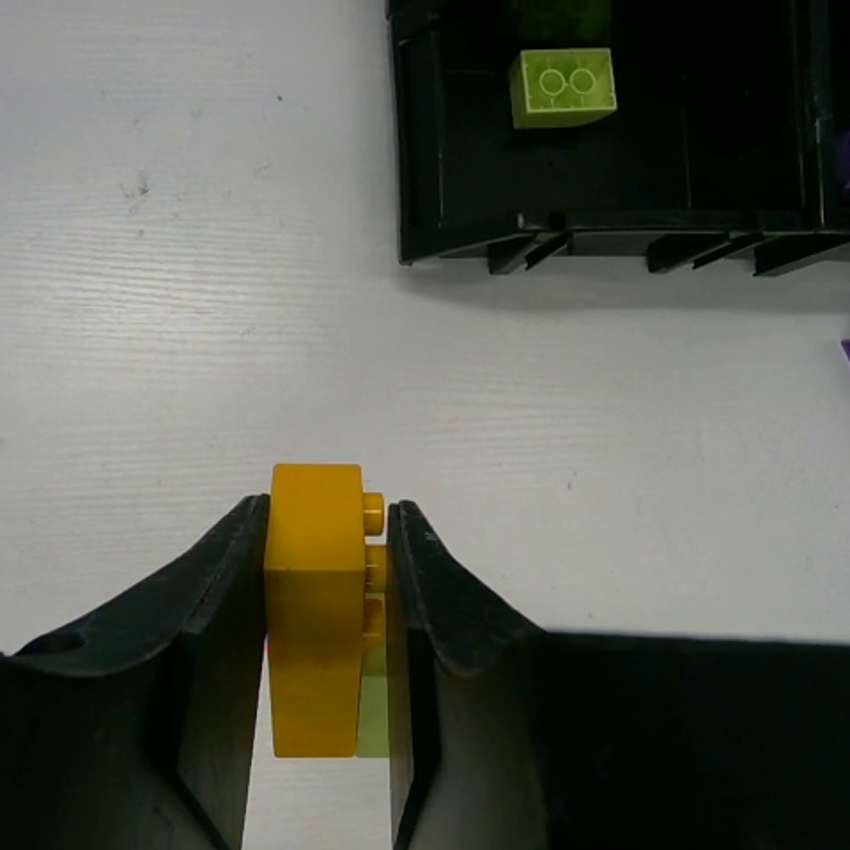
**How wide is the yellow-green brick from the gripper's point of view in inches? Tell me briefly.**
roughly 1.4 in

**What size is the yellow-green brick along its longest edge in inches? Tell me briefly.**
Roughly 2.0 in at its longest.

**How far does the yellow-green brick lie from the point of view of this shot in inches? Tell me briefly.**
13.5 in from the camera.

